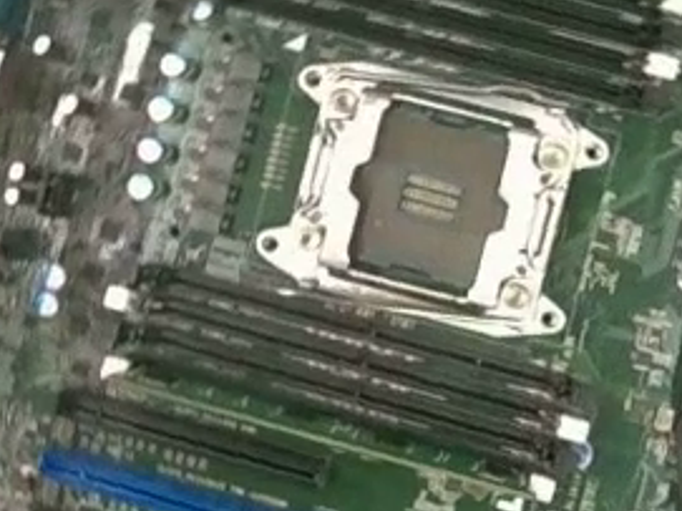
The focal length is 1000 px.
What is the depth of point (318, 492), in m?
0.323
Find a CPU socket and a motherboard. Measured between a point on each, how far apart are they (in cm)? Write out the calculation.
CPU socket: at (431, 195), depth ≈ 32.1 cm
Motherboard: at (358, 200), depth ≈ 32.1 cm
Offset in the image plane ≈ 2.4 cm
Depth offset = 32.1 − 32.1 = 0.0 cm
Straight-line distance = √(offset in the image plane² + depth offset²) = √(2.4² + 0.0²) = 2.4 cm
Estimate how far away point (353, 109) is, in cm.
32.0
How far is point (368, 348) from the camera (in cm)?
32.2
